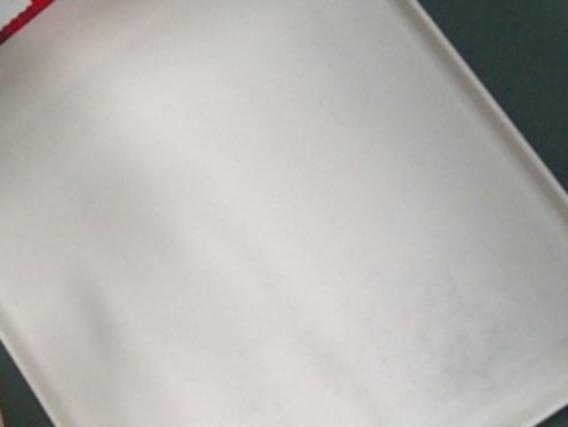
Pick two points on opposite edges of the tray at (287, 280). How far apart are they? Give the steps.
True size ≈ 27.3 cm
Edges: (28, 379), (455, 52)
Size in pixels = √((455 − 28)² + (379 − 52)²) = 538 px
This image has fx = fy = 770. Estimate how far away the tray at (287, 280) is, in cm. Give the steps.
Depth = focal length × true size ÷ size in pixels = 770 × 27.3 ÷ 538 = 39.1 cm
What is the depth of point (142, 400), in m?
0.398
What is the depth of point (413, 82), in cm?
38.2
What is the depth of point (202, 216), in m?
0.397
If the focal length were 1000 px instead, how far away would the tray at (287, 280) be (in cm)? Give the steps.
Depth = focal length × true size ÷ size in pixels = 1000 × 27.3 ÷ 538 = 50.7 cm
